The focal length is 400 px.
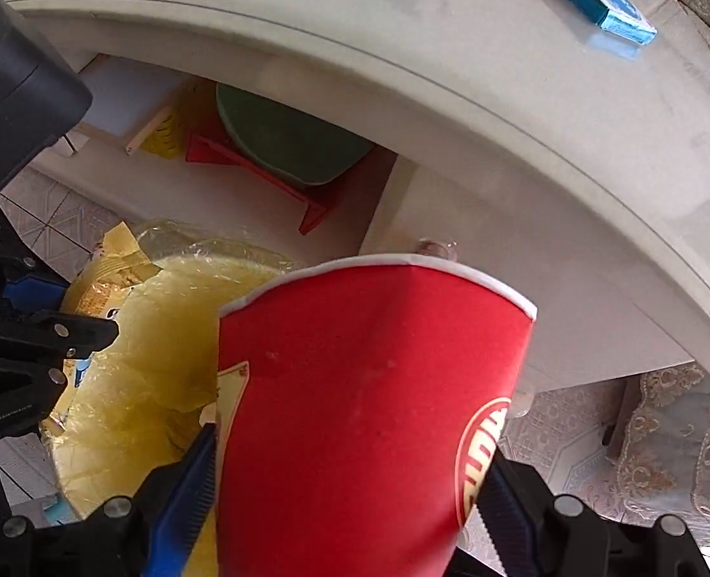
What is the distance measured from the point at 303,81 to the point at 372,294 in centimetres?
10.0

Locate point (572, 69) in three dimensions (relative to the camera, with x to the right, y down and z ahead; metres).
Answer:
(0.103, -0.108, 0.146)

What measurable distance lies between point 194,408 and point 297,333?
36.5cm

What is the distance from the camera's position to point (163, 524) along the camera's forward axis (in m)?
0.062

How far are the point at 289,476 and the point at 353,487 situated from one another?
0.015 meters

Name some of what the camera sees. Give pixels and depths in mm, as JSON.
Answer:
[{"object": "white table", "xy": [569, 130], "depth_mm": 128}, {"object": "squashed red paper cup", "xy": [359, 430], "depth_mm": 81}]

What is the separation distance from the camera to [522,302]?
101mm

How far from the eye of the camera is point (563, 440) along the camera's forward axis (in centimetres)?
56.5

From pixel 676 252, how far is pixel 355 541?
16.0 cm

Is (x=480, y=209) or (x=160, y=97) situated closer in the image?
(x=480, y=209)

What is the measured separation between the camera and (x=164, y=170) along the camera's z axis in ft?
1.591

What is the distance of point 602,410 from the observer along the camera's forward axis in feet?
1.950

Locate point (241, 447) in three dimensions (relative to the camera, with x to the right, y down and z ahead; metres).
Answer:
(-0.028, 0.039, 0.089)

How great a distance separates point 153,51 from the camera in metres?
0.154

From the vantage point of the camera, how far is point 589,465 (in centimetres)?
55.9

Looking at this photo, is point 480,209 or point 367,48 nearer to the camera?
point 367,48

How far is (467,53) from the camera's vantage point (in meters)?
0.133

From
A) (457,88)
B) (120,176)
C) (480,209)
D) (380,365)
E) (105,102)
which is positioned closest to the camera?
(380,365)
